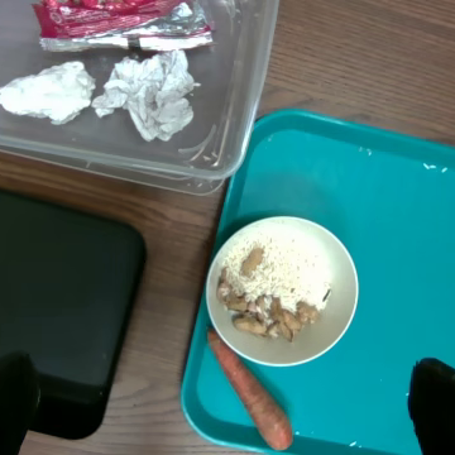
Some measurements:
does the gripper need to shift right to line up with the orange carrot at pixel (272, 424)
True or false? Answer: True
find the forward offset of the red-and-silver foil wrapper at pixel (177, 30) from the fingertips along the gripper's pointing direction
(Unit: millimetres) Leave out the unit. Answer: 272
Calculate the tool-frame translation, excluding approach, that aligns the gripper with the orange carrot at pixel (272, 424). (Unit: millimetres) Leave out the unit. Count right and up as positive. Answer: (41, -233)
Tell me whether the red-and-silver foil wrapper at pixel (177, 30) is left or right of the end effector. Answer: left
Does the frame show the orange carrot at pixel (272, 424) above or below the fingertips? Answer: Below
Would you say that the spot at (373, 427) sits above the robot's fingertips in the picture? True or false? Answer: False
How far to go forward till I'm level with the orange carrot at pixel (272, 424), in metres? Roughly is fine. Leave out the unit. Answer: 0.17
